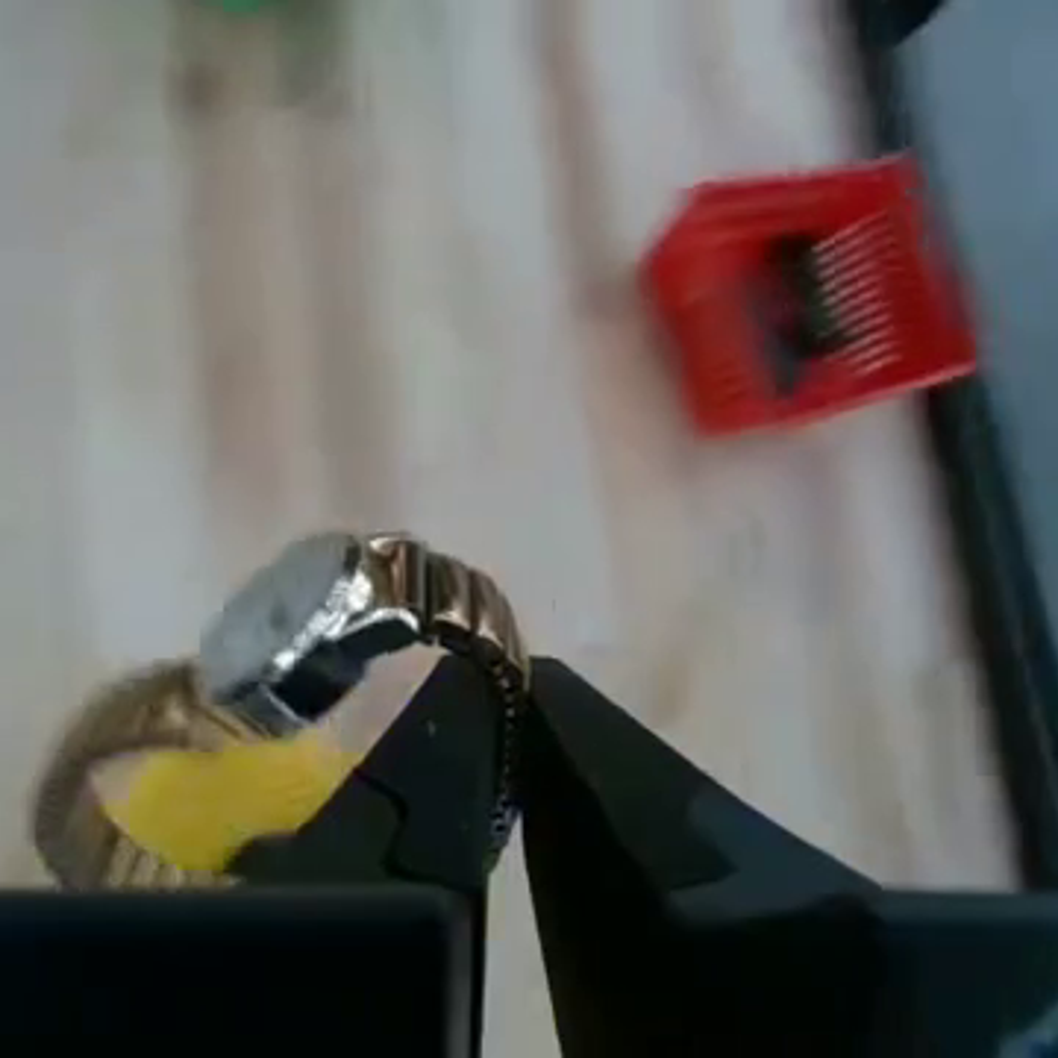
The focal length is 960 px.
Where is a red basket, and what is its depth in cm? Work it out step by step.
Pixel: (844, 207)
Edges: (770, 181), (837, 409)
Apparent span = sqrt((837 - 770)^2 + (409 - 181)^2) = 238 px
True span: about 12.2 cm
Distance = focal length * true span / apparent span = 960 * 12.2 / 238 = 49.2 cm
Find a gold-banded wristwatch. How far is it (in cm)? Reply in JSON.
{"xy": [362, 598], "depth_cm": 10.0}
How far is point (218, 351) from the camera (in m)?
0.361
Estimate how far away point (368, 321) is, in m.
0.391
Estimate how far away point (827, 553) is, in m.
0.472
